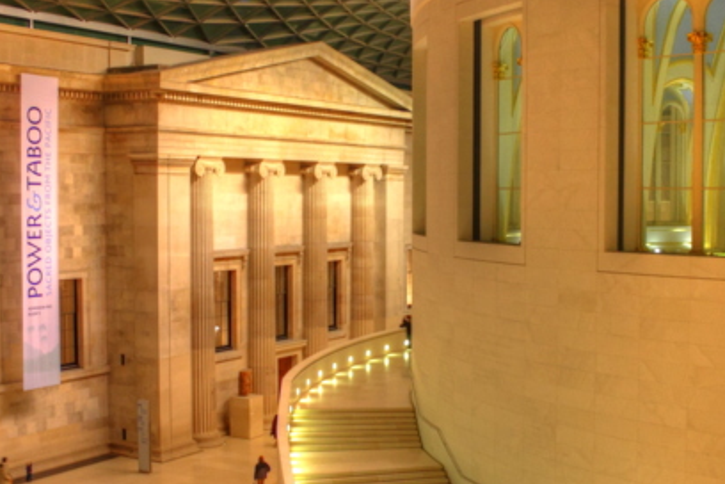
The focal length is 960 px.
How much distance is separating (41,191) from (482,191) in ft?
41.9

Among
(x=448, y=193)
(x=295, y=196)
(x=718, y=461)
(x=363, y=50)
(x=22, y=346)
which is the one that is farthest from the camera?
(x=363, y=50)

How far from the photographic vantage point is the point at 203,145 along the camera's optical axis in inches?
1176

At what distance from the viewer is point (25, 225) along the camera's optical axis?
25890 millimetres

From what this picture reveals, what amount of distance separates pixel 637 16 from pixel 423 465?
10.3 m

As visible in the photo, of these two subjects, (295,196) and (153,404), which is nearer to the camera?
(153,404)

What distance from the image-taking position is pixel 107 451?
29220 mm

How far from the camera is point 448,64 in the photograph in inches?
787

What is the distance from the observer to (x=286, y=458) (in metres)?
19.7

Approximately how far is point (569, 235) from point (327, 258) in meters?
20.4

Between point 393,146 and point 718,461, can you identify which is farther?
point 393,146

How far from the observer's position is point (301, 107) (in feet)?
109

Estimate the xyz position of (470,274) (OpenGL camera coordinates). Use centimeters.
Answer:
(215, -66, -1915)

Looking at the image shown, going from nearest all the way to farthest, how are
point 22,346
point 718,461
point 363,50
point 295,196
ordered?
point 718,461, point 22,346, point 295,196, point 363,50

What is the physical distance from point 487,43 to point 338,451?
9.63 m

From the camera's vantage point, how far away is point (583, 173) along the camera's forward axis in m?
16.3

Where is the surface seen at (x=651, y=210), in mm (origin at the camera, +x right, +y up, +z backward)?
(6199, 667, -20424)

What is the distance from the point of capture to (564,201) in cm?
1658

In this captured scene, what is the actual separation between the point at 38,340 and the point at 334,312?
13.6m

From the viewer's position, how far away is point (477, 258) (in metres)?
18.9

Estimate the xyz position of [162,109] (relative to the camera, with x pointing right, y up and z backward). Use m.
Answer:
(-5.79, 3.84, -28.39)

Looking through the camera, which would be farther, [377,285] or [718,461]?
[377,285]

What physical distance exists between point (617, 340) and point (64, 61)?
18803mm
